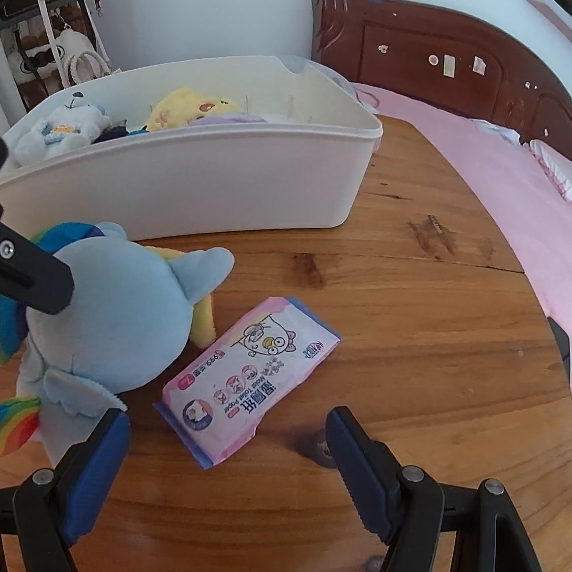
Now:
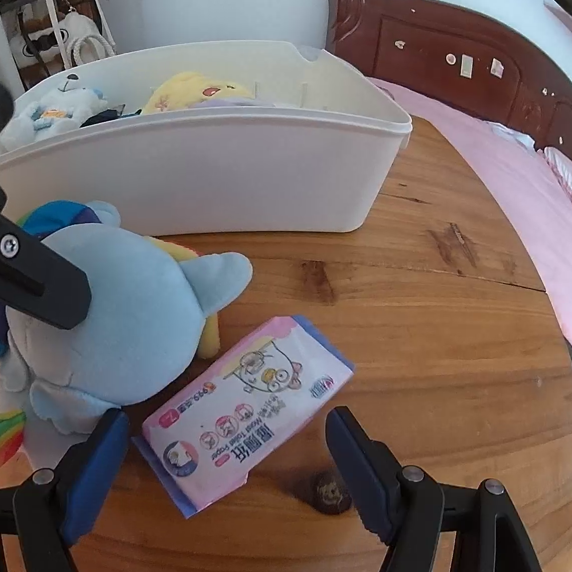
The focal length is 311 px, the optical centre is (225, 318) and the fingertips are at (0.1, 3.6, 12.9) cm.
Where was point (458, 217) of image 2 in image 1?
[437, 209]
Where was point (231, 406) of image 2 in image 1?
[238, 368]
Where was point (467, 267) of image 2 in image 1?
[445, 253]
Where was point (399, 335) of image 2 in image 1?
[381, 312]
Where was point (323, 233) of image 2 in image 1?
[310, 229]
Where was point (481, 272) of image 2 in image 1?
[459, 257]
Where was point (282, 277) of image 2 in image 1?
[276, 268]
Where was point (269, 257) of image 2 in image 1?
[263, 252]
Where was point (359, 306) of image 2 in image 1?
[344, 290]
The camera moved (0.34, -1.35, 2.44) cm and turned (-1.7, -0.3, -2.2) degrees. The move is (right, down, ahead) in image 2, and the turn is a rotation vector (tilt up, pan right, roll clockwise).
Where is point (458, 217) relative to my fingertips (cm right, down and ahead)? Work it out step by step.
Match in image 1: (437, 209)
Lens distortion: too large to triangulate
Depth by eye ≈ 19.7 cm
Right of the camera ≈ 19.7 cm
Down from the camera ≈ -8.6 cm
Offset = (right, down, depth) − fingertips = (19.7, -8.6, 19.7) − (0.1, 3.6, 12.9) = (19.6, -12.2, 6.8) cm
Would closing now pinch that exact spot? no
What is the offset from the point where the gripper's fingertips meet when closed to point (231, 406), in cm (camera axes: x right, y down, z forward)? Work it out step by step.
Match in image 1: (238, 368)
Lens distortion: small
With the camera's turn undone = (238, 368) rotated by (1.7, 0.3, 2.2) degrees = (238, 359)
Shift in y = 359 − 406 = -47 px
Pixels from centre = 359 − 318 = 41 px
Depth = (focal length × move down − pixels from centre × move ahead) / shift = (311 × (-1.35) − 41 × 2.44) / (-47) = (-419.85 − 100.04) / (-47) = -519.89 / (-47) = 11.1 cm
Right of the camera = (x − centre x) × depth / focal length = (231 − 225) × 11.1 / 311 = 0.2 cm
Down from the camera = (y − centre y) × depth / focal length = (406 − 318) × 11.1 / 311 = 3.1 cm
Offset = (right, down, depth) − fingertips = (0.2, 3.1, 11.1) − (0.1, 3.6, 12.9) = (0.1, -0.5, -1.8) cm
Would closing now pinch that exact spot? yes
